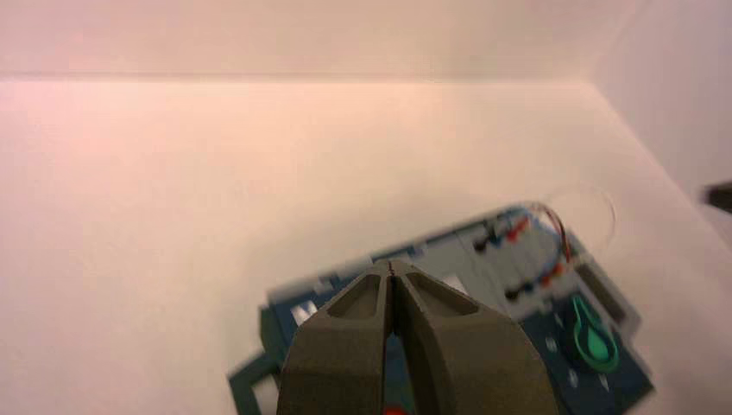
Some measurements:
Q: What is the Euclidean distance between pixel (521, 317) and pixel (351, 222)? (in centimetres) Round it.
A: About 22 centimeters
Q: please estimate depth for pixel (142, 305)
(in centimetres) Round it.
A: About 37 centimeters
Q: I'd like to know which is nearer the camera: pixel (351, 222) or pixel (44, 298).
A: Pixel (44, 298)
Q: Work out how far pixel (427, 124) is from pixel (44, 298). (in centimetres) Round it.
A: About 54 centimeters
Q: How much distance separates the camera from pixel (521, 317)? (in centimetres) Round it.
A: About 36 centimeters
